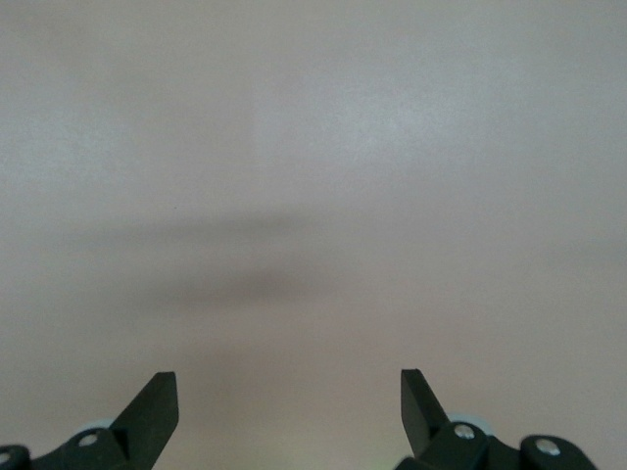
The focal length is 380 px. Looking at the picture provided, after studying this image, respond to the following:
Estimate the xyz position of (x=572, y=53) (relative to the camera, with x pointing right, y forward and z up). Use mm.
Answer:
(357, 522, 255)

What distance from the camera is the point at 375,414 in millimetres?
628

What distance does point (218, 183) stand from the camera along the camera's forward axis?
0.565 m

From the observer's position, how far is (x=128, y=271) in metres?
0.592

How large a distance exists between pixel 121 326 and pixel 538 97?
2.363 feet

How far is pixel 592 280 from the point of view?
57.9cm

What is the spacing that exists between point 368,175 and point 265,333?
0.970ft

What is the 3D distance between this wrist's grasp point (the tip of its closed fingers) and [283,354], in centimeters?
46.9

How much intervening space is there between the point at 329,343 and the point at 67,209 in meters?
0.457

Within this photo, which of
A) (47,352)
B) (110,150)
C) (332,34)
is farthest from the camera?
(47,352)

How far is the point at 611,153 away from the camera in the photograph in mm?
545

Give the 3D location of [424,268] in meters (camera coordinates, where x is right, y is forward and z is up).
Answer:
(0.167, 0.582, -0.050)

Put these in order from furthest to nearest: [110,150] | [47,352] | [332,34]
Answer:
[47,352] → [110,150] → [332,34]

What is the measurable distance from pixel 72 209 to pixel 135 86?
0.688ft

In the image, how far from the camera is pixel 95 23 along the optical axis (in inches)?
20.81

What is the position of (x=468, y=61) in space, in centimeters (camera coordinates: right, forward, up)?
(21.4, 52.7, 24.6)

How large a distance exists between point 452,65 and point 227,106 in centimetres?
32.3

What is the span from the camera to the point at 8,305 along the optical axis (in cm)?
60.4

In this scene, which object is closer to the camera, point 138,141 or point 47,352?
point 138,141

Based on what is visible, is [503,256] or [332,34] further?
[503,256]

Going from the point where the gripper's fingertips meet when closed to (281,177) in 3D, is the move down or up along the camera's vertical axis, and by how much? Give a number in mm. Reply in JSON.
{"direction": "up", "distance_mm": 147}

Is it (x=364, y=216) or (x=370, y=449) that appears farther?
(x=370, y=449)

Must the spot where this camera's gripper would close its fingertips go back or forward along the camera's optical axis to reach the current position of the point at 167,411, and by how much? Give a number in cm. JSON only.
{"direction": "back", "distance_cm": 2.3}

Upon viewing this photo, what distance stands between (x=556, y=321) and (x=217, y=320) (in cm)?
53.6

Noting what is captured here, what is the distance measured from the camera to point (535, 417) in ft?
2.042

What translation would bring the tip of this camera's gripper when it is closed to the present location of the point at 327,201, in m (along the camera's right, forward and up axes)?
(0.028, 0.403, 0.112)

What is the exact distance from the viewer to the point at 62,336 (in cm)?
61.3
